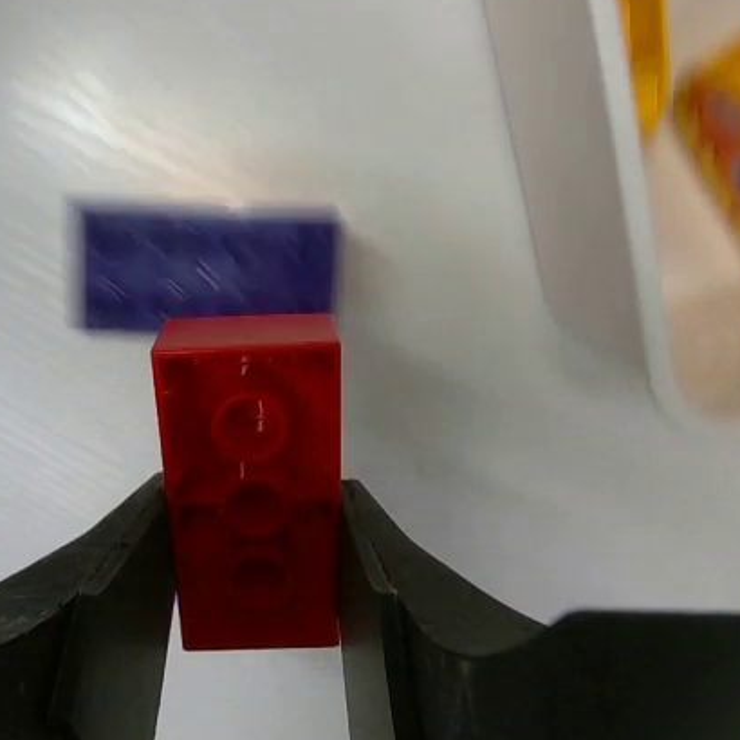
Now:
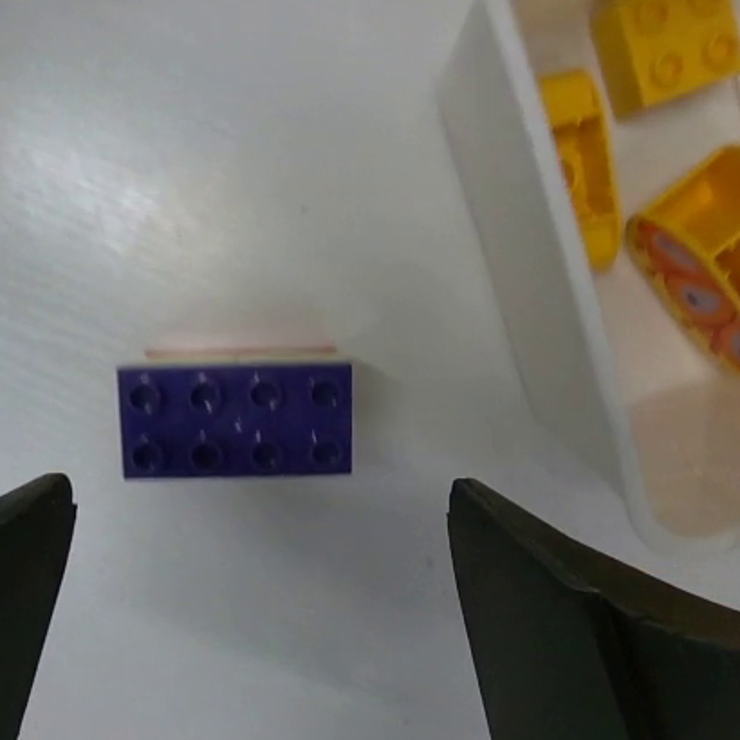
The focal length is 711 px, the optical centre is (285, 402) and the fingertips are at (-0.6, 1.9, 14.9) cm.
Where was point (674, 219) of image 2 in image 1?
[735, 77]
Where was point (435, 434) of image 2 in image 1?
[432, 320]
